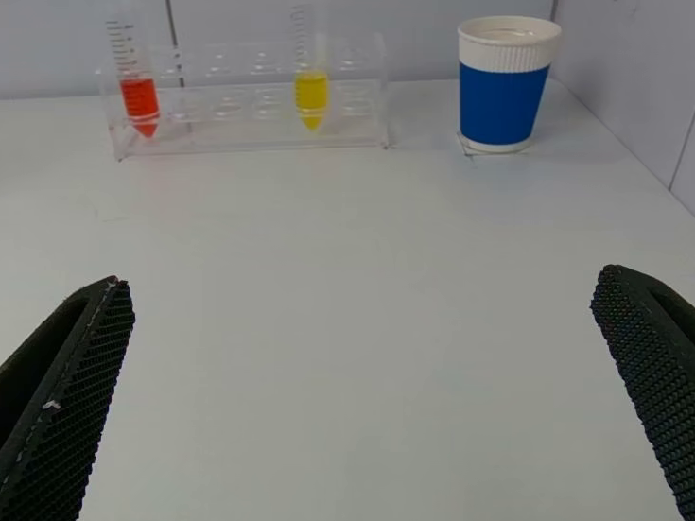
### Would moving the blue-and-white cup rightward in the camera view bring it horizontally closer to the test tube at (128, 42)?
no

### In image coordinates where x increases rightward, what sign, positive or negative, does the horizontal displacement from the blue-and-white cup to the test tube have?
negative

